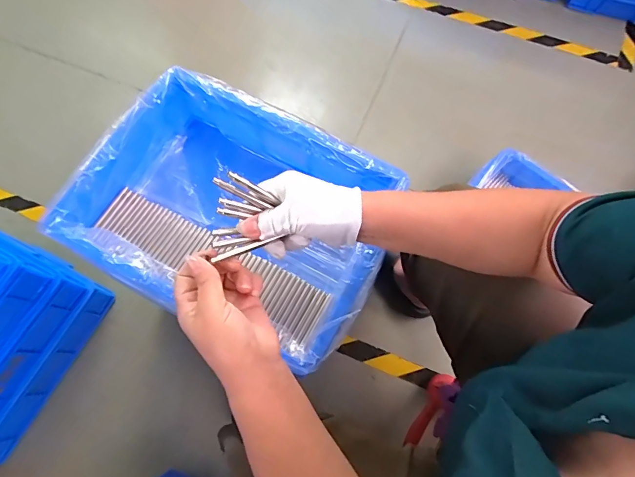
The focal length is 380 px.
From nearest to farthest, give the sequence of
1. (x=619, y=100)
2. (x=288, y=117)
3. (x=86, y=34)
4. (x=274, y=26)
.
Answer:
1. (x=288, y=117)
2. (x=619, y=100)
3. (x=274, y=26)
4. (x=86, y=34)

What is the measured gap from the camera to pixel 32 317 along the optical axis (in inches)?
27.14

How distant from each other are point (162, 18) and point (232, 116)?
1168 millimetres

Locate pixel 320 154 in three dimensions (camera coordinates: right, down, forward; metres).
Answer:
(0.005, -0.123, 0.549)

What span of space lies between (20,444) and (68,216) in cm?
59.6

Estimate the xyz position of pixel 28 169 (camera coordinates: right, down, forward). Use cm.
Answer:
(-73.9, -17.6, 96.2)

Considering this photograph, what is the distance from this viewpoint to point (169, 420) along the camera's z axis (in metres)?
0.909

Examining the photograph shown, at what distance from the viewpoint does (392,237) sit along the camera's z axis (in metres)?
0.376

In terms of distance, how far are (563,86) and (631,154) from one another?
10.80 inches

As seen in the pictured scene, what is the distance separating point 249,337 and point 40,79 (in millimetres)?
1073

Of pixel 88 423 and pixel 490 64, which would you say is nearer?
pixel 88 423

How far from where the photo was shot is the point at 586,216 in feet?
1.048

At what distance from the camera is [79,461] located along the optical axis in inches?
31.03

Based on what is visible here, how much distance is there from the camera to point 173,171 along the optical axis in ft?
2.058

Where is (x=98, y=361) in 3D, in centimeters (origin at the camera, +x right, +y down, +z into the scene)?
(-53.5, 30.0, 92.0)

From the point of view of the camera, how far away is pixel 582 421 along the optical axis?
201 millimetres

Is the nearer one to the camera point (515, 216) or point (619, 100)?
point (515, 216)

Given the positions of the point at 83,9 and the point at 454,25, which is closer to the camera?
the point at 454,25

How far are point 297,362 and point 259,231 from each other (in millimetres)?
180

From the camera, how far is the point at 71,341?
81.9 centimetres

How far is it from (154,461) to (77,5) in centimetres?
161.7

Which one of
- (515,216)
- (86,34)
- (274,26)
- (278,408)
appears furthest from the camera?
(86,34)

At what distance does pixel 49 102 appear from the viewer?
0.980 meters
